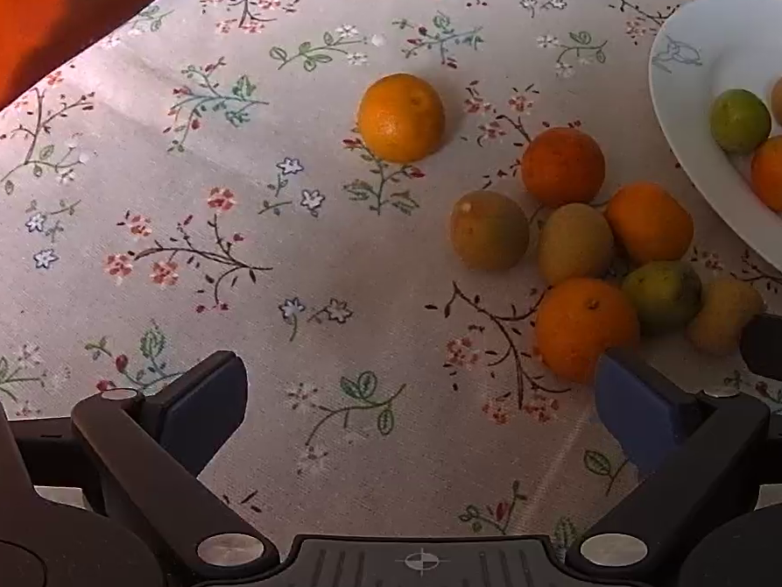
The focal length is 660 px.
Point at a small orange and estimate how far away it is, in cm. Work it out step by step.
Pixel: (586, 317)
Opposite edges: (542, 359), (621, 292)
Apparent size = √((621 - 542)² + (359 - 292)²) = 104 px
Actual size ≈ 3.2 cm
Depth = focal length × actual size / apparent size = 660 × 3.2 / 104 = 20.3 cm
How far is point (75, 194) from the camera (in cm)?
23.4
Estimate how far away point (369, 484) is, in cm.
17.8
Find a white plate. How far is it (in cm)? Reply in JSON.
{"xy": [717, 45], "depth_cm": 30.5}
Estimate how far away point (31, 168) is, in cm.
23.9
